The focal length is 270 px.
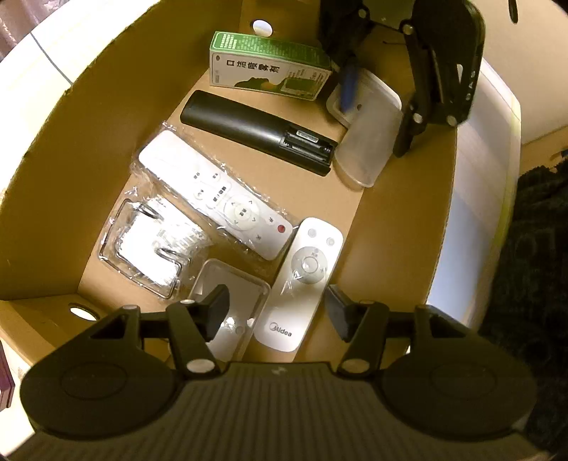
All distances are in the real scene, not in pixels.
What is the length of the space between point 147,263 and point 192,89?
176 millimetres

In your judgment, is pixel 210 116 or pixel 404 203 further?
pixel 210 116

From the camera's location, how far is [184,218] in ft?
0.691

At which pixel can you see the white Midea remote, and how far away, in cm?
[302,284], 21.7 cm

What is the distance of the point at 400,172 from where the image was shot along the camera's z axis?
0.193 meters

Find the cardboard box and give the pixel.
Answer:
[53, 149]

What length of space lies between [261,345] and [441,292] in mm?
210

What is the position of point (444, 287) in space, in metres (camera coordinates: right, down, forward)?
(0.196, 0.072, 0.261)

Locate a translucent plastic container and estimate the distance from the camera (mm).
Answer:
[367, 138], 227 mm

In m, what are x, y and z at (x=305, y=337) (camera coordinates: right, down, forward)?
(0.024, 0.098, 0.218)

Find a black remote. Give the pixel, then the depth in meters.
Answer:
(259, 131), 0.235 meters

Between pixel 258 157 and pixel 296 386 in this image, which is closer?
pixel 296 386

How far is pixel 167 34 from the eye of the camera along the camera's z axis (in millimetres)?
141

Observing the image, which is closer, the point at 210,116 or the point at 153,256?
the point at 153,256

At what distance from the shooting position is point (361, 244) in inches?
8.23

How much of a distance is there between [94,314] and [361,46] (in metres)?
0.343

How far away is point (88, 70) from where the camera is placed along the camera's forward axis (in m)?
0.096

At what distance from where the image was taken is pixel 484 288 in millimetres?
277

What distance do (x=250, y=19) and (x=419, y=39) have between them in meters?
0.195

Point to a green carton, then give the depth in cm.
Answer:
[270, 67], 21.4 cm

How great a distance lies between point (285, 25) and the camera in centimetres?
21.8

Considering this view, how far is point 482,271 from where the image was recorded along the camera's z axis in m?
0.280
